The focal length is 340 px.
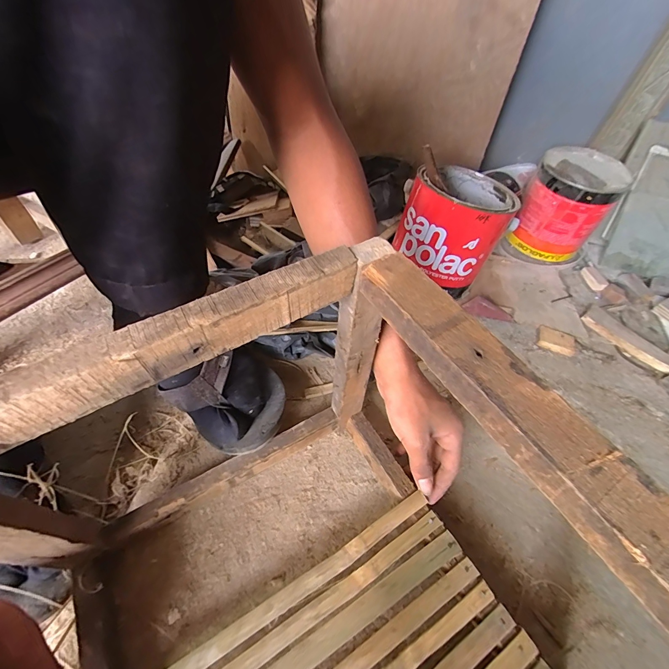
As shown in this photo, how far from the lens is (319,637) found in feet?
0.894

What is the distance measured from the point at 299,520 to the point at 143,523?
151mm

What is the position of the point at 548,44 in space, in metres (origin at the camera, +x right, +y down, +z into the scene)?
(0.479, -0.649, 0.752)

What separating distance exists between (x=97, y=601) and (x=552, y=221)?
2.722 feet

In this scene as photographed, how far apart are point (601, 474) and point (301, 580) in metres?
0.264

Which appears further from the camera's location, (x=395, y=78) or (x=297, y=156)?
(x=395, y=78)

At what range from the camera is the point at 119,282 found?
0.933 ft

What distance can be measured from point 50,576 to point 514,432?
1.398 feet

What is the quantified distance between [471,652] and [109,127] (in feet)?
1.484

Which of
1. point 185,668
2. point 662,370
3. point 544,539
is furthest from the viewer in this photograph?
point 662,370

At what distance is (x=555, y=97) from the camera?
754mm

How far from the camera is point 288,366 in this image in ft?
1.563

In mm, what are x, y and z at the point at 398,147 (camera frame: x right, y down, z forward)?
(136, -399, 717)

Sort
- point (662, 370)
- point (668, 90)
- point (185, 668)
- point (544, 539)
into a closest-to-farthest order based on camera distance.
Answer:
point (185, 668), point (544, 539), point (662, 370), point (668, 90)

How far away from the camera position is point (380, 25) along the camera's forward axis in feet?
2.013

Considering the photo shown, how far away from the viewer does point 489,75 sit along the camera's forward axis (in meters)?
0.618

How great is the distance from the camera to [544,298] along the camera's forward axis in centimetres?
61.2

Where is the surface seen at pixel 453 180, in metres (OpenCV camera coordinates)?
(0.196, -0.254, 0.552)

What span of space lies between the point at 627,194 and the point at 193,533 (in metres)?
0.918

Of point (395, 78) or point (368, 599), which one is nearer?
point (368, 599)

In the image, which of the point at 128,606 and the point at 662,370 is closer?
the point at 128,606

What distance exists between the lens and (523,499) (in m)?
0.397

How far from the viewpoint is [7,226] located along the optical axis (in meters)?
0.605
